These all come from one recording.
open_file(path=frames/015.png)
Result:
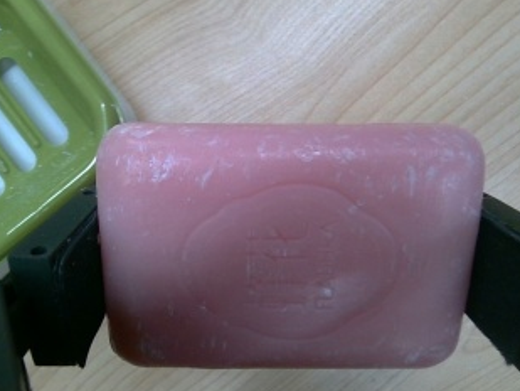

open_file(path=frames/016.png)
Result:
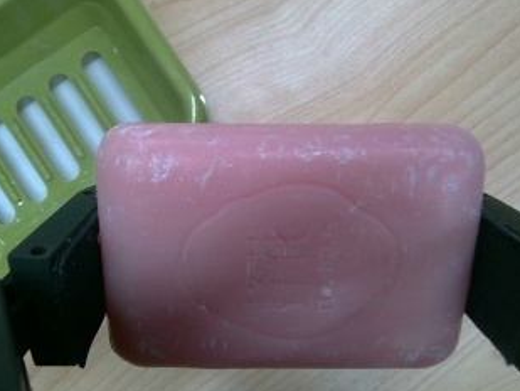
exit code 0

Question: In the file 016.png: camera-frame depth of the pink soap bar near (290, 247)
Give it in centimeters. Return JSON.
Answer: {"answer_cm": 7.0}

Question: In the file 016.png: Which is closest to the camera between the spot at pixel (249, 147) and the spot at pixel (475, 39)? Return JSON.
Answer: {"answer": "spot at pixel (249, 147)"}

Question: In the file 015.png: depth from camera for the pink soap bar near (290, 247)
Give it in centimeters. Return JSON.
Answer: {"answer_cm": 7.0}

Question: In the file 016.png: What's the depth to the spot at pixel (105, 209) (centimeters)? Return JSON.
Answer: {"answer_cm": 7.0}

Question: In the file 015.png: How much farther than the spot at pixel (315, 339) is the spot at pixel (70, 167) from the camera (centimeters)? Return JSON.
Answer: {"answer_cm": 7.0}

